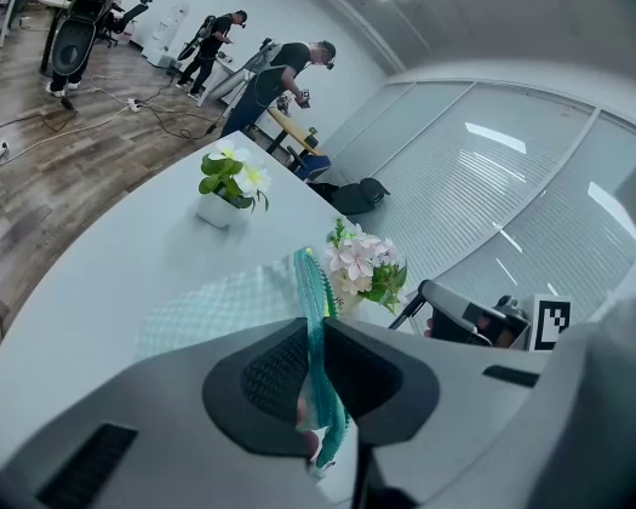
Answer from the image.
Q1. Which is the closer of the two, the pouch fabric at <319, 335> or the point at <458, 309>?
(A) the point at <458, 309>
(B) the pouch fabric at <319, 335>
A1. B

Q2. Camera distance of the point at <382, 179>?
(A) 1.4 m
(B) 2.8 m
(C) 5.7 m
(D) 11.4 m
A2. A

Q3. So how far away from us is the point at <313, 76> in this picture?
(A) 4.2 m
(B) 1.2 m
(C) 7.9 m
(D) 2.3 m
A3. D

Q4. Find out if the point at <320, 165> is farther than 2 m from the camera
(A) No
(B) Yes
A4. A

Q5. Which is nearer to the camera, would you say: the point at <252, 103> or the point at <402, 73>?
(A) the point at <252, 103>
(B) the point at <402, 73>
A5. A

